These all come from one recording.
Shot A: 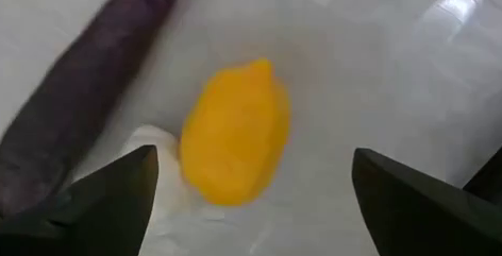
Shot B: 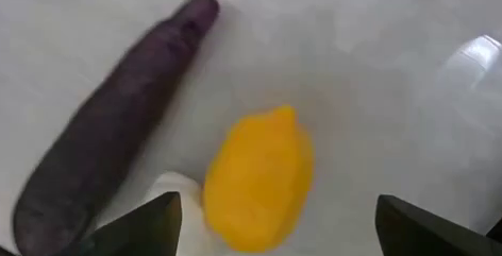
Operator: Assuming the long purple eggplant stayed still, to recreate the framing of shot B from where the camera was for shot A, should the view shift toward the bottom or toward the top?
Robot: Toward the top.
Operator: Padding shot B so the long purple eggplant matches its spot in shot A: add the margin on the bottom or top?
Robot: Bottom.
